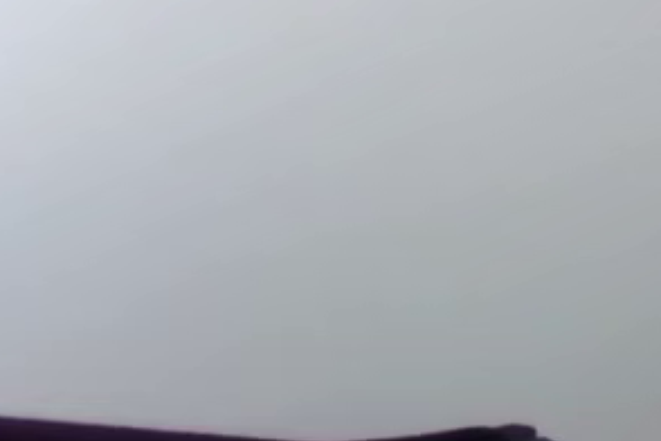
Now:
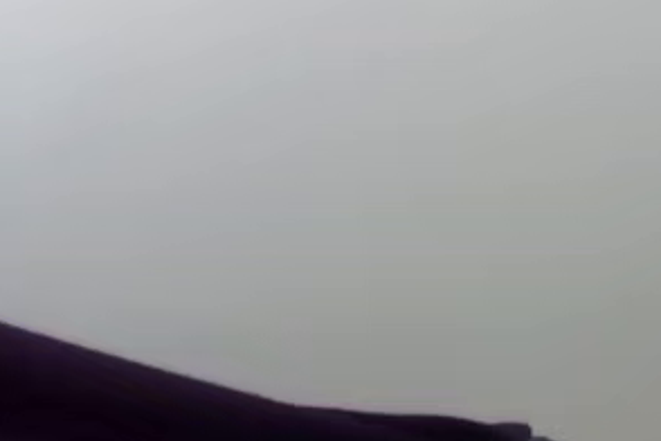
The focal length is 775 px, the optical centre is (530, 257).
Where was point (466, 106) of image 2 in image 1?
[407, 193]
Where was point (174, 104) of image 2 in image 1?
[86, 253]
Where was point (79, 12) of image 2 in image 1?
out of view
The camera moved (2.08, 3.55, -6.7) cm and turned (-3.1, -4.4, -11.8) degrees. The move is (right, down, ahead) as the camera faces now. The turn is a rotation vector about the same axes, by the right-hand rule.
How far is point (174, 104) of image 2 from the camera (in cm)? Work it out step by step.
Same point in image 1: (86, 253)
Lens distortion: too large to triangulate
Estimated depth ~ 60.0 cm
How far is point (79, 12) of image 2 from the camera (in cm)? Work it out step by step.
Same point in image 1: out of view, so can't triangulate
Estimated depth ~ 57.0 cm
